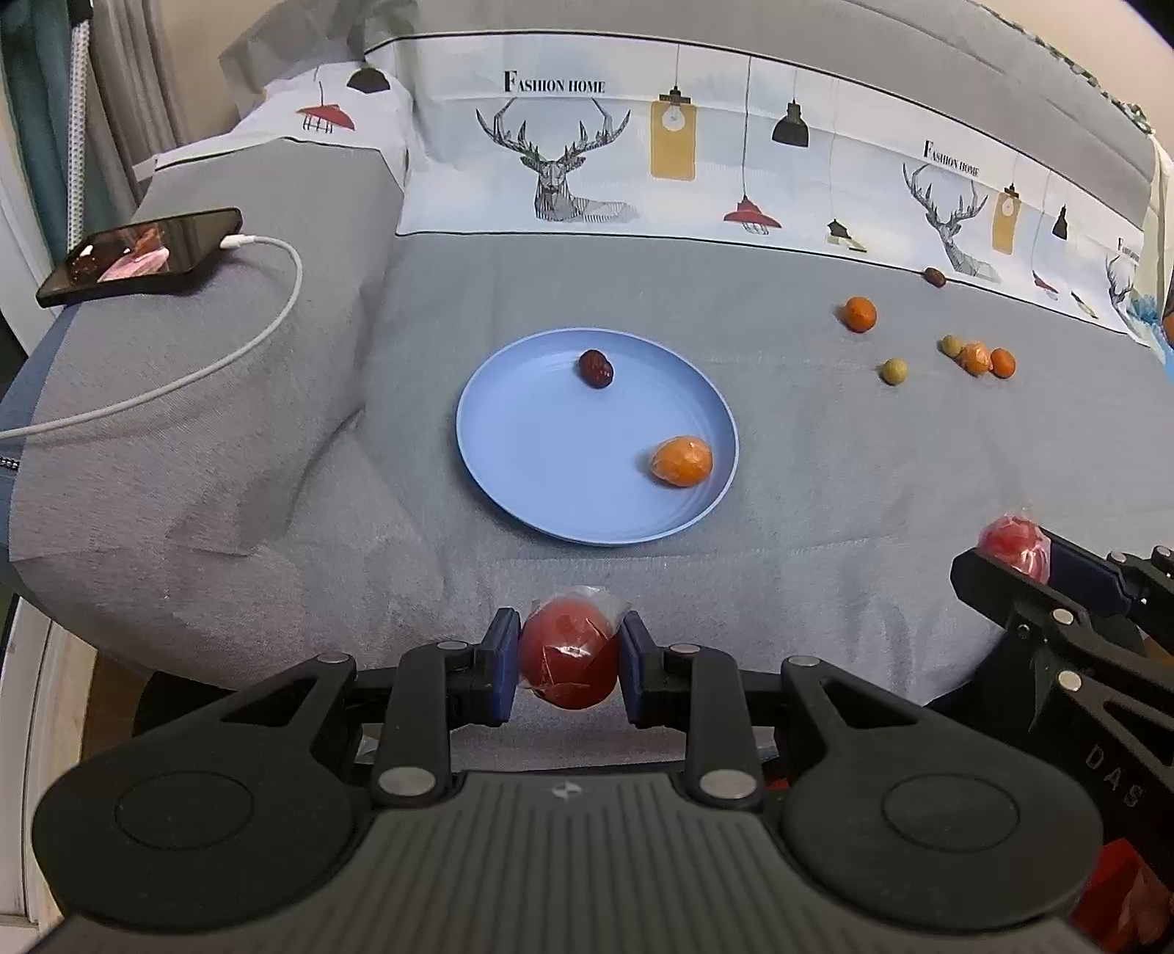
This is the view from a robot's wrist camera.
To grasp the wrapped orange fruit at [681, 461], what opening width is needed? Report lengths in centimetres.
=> 4cm.
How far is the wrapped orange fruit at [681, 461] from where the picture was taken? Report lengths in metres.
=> 0.36m.
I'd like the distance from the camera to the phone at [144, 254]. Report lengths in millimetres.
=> 241mm.
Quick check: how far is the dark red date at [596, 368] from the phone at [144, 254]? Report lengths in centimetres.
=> 34cm.
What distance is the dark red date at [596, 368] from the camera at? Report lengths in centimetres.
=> 41cm.
